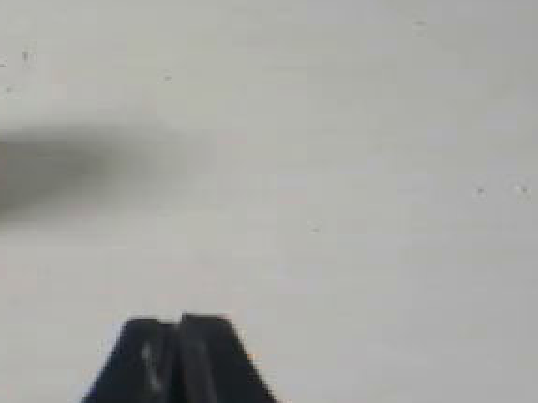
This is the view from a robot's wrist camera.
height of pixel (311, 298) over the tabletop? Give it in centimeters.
0.0 cm
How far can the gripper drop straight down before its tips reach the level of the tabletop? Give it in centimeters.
16.6 cm
